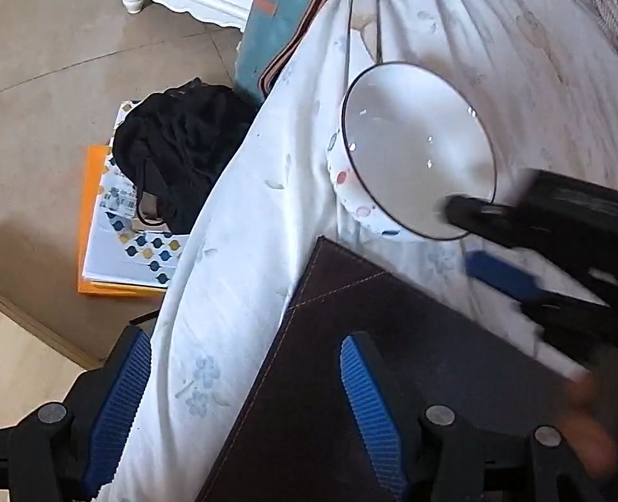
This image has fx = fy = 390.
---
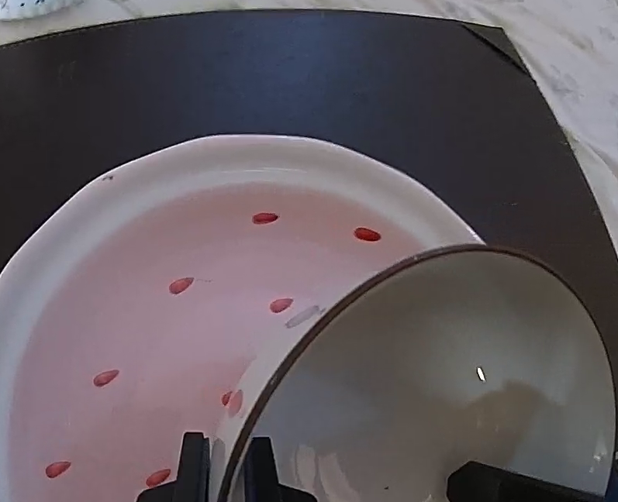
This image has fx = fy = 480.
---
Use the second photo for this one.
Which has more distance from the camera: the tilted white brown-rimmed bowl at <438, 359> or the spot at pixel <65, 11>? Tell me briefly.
The spot at pixel <65, 11> is deeper.
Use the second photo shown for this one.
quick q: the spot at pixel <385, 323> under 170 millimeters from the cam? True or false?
true
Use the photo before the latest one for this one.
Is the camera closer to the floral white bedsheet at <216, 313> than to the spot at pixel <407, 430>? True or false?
false
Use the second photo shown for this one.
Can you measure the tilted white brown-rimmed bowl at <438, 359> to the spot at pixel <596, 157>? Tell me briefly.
Estimated: 259 millimeters.
